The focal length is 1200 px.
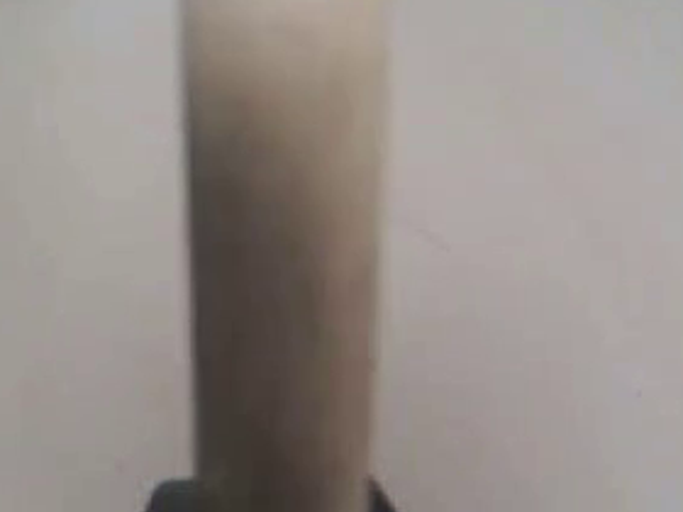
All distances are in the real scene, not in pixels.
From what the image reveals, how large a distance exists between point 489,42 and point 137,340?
242mm

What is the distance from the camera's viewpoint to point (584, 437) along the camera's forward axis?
1.106 ft

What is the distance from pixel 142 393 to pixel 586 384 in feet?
0.44

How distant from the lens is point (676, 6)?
0.56 meters

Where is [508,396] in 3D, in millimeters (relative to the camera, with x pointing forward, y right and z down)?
(354, 48, 41)

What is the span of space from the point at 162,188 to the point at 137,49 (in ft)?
0.48

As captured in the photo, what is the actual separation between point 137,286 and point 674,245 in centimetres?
18.3

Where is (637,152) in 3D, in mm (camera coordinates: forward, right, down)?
(459, 110, -39)

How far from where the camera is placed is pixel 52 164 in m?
0.51

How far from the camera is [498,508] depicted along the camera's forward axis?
12.57 inches

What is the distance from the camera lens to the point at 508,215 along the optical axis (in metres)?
0.43

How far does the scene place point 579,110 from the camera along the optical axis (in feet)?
1.61

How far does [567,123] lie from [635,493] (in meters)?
0.20

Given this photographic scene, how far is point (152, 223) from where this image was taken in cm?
46.1

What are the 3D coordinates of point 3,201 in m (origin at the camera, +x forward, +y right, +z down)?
(0.490, -0.140, -0.023)

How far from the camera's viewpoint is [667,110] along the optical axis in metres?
0.48

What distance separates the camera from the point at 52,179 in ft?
1.64
